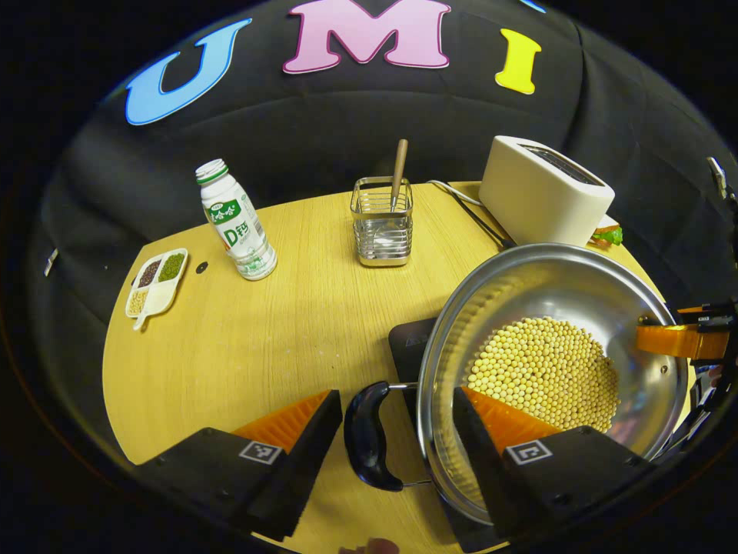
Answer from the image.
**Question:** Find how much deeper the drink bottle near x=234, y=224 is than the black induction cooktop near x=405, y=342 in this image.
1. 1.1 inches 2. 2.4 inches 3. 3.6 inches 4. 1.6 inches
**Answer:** 2.

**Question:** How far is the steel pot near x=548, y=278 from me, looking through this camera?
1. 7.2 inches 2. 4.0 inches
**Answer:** 1.

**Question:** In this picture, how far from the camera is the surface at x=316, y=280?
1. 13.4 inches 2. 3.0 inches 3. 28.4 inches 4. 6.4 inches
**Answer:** 1.

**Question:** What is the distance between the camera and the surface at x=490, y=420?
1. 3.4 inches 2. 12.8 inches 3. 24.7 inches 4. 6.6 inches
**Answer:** 1.

